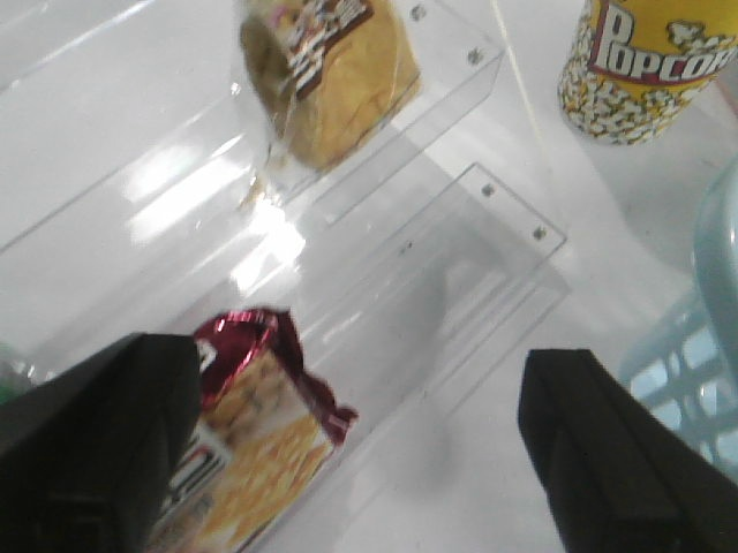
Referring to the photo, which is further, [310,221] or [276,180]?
[310,221]

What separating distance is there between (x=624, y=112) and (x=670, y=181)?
0.212ft

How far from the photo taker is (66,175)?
0.413 metres

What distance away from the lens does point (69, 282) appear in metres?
0.375

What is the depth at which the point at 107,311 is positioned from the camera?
0.366 meters

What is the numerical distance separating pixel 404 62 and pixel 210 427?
18.7 cm

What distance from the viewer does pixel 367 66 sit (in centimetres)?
25.8

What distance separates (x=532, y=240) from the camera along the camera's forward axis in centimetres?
38.9

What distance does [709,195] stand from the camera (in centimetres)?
19.9

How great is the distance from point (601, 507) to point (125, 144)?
16.77 inches

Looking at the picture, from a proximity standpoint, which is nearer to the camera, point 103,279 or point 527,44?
point 103,279

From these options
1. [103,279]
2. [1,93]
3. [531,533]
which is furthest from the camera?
[1,93]

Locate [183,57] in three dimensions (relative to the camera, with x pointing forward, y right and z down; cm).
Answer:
(46.3, -15.1, -15.8)

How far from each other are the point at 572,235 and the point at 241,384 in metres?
0.260

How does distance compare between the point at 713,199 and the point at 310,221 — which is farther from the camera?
the point at 310,221

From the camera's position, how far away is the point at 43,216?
1.305ft

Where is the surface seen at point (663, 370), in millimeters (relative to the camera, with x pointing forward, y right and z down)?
(273, 141, 57)

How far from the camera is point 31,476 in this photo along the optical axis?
0.069 meters

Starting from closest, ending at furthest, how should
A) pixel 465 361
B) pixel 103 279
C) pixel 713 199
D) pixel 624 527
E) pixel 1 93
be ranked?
pixel 624 527 → pixel 713 199 → pixel 465 361 → pixel 103 279 → pixel 1 93

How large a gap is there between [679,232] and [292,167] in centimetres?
27.8

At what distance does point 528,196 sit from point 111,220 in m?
0.294

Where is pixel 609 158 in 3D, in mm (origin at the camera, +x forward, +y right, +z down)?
(418, 176, -68)

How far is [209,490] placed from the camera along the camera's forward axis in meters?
0.241
